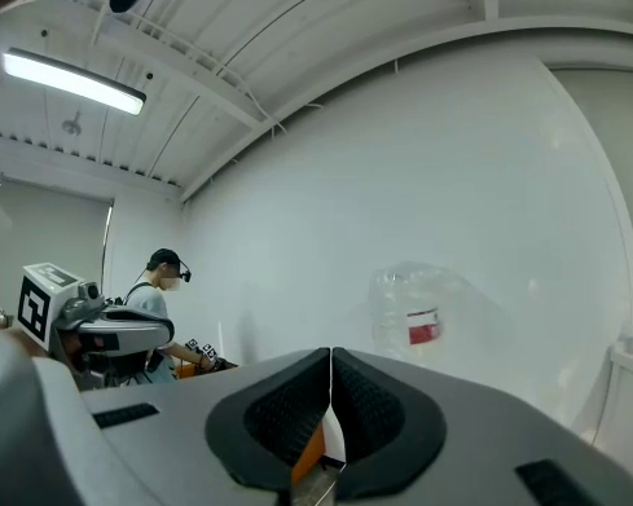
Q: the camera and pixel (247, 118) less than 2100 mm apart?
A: Yes.
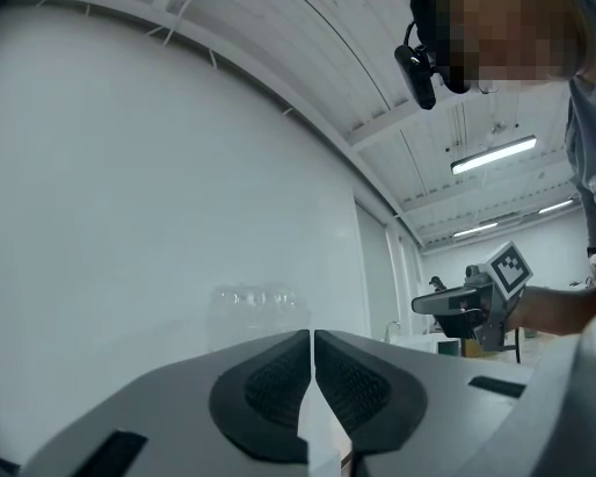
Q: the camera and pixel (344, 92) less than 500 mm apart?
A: No.
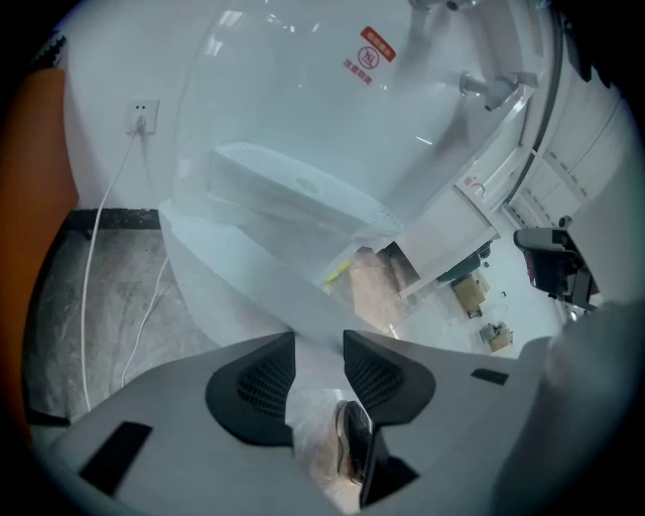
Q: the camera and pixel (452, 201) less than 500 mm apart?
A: No.
